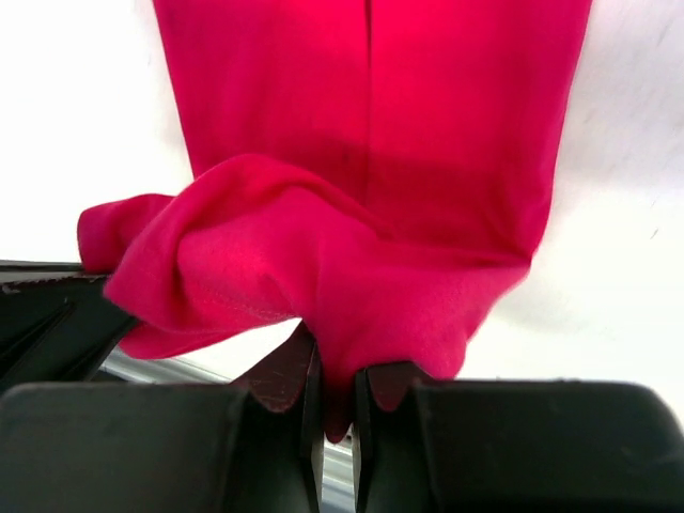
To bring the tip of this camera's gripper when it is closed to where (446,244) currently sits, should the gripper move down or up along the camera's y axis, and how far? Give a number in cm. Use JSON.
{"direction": "up", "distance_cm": 2.5}

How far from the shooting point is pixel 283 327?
314 millimetres

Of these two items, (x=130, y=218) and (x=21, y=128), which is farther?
(x=21, y=128)

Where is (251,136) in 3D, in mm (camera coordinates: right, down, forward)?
(-50, -68, 240)

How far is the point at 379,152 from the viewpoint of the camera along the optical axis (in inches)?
8.89

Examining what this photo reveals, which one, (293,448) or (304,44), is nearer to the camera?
(293,448)

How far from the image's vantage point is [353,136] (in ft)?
0.742

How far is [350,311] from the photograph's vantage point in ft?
0.359

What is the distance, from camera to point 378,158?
0.746 feet

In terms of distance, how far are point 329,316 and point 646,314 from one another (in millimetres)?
214

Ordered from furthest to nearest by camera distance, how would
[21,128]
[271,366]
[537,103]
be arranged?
[21,128]
[537,103]
[271,366]

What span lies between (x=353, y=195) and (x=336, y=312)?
0.458 ft

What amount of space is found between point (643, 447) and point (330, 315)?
3.29 inches

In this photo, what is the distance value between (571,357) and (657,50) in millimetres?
173

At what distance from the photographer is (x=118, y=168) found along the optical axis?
0.283 metres

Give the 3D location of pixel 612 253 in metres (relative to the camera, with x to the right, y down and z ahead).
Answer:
(0.145, -0.001, 0.222)

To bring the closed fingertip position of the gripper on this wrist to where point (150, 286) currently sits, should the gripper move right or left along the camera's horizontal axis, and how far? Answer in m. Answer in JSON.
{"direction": "left", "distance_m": 0.059}

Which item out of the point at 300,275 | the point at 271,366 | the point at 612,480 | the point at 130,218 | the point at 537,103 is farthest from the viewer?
the point at 537,103

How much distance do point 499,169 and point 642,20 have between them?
80mm

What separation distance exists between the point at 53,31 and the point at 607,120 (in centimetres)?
30.5

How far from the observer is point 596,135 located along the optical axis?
0.197 metres

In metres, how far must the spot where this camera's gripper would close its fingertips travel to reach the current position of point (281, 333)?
0.178

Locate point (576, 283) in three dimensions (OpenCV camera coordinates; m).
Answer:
(0.134, 0.016, 0.235)

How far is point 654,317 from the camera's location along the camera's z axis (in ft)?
0.764

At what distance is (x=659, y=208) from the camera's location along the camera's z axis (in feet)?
0.672

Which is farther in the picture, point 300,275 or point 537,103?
point 537,103

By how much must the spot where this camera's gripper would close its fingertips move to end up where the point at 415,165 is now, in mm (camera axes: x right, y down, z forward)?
(43, -67, 74)
